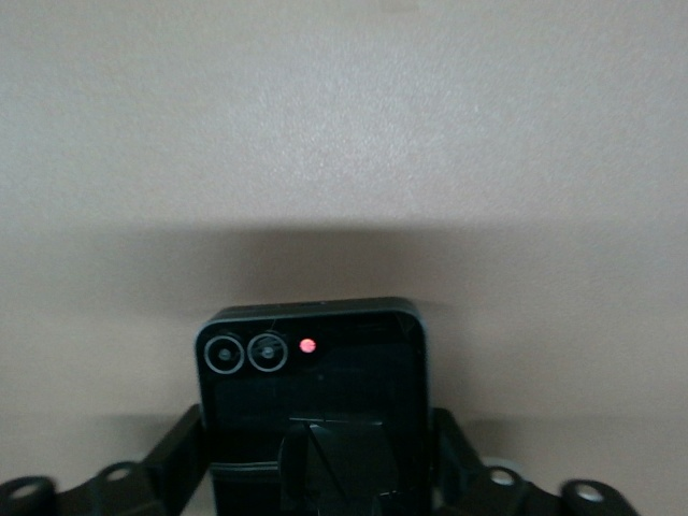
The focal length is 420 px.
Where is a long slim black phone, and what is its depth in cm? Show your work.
Pixel: (314, 387)
Opposite edges: (203, 416), (427, 405)
Size in the image = sqrt((427 - 203)^2 + (416 - 405)^2) = 224 px
Actual size: about 6.9 cm
Distance from the camera = focal length * actual size / size in the image = 420 * 6.9 / 224 = 12.9 cm
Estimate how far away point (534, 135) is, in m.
0.128
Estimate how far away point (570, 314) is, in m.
0.136
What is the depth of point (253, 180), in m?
0.132
